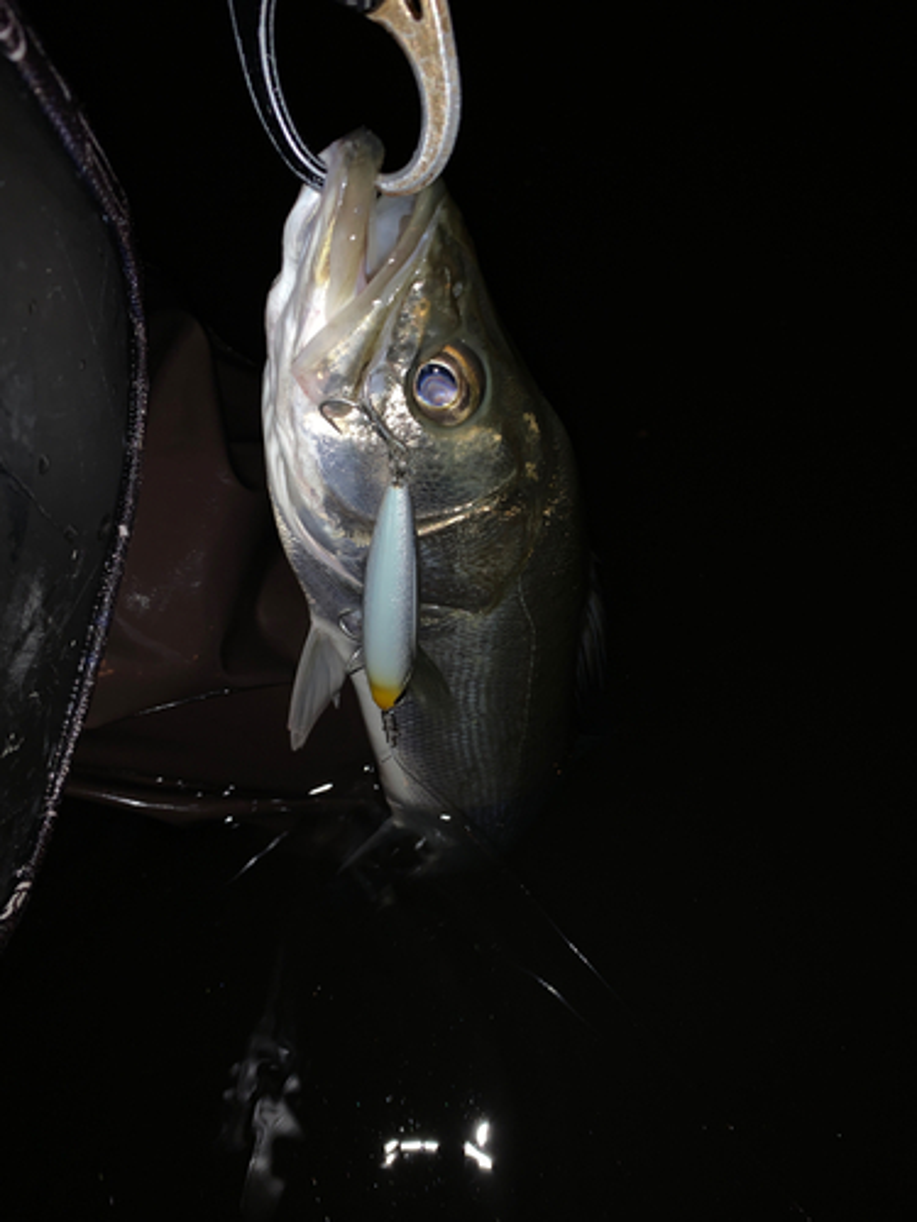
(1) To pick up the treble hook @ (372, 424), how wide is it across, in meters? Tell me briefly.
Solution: The span of the treble hook @ (372, 424) from edge to edge is 0.017 m.
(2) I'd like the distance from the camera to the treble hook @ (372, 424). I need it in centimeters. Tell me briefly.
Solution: The range from the camera to the treble hook @ (372, 424) is 33.6 cm.
